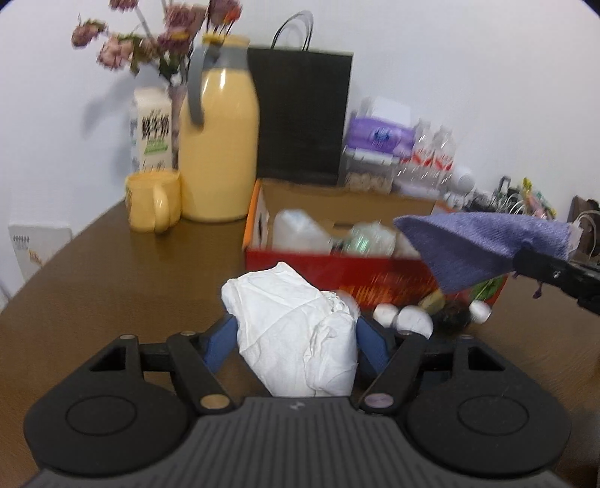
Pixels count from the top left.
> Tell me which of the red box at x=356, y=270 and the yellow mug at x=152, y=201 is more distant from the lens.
yellow mug
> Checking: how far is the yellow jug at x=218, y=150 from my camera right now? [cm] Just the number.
40.6
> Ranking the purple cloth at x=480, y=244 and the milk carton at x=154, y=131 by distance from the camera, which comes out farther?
milk carton
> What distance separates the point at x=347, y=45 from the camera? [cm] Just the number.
53.2
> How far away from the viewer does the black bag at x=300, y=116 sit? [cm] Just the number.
51.9
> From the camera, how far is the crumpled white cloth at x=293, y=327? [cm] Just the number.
13.6
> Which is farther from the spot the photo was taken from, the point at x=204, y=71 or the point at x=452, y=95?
point at x=452, y=95
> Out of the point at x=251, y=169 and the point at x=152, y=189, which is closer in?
point at x=152, y=189
